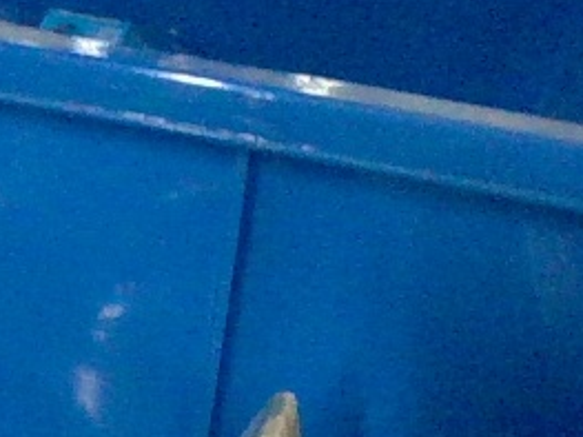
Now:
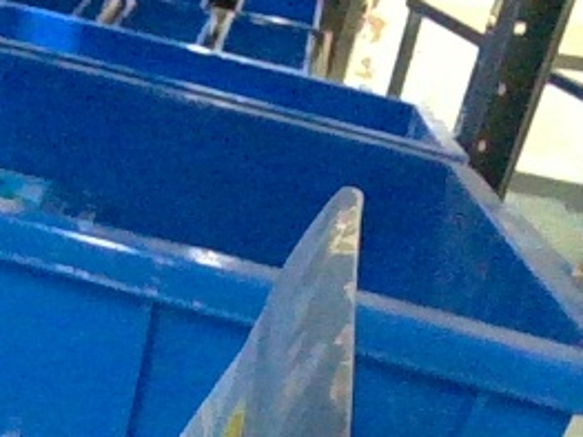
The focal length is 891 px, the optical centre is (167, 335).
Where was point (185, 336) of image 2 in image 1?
[292, 186]
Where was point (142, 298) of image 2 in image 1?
[236, 146]
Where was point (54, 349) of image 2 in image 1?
[136, 218]
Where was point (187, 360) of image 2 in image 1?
[301, 221]
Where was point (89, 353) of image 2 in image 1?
[180, 221]
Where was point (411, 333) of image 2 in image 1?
out of view
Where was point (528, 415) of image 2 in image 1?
out of view
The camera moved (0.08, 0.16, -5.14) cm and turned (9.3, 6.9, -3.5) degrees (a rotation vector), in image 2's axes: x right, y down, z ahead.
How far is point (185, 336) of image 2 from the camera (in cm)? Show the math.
Match in image 1: (292, 186)
Lens distortion: small
With the camera's turn undone = (292, 186) rotated by (-9.3, -6.9, 3.5) degrees = (187, 337)
Shift in x = 187 - 185 = 2 px, too small to triangulate
Depth ≈ 26.9 cm
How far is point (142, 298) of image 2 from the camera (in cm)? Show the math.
Match in image 1: (236, 146)
Lens distortion: small
With the camera's turn undone = (236, 146) rotated by (-9.3, -6.9, 3.5) degrees = (135, 295)
Shift in x = 135 - 142 = -7 px, too small to triangulate
Depth ≈ 26.4 cm
